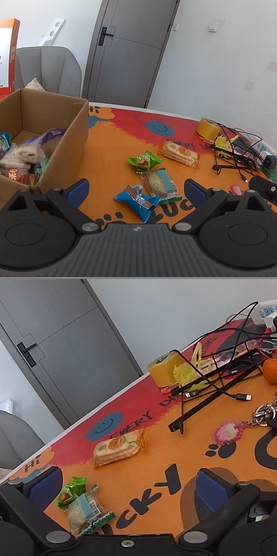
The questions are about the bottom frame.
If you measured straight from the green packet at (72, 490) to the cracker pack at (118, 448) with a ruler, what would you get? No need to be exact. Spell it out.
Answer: Four inches
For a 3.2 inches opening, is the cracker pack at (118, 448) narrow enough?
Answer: Yes
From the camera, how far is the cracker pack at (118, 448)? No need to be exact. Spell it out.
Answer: Fourteen inches
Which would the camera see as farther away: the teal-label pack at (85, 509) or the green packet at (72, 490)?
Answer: The green packet
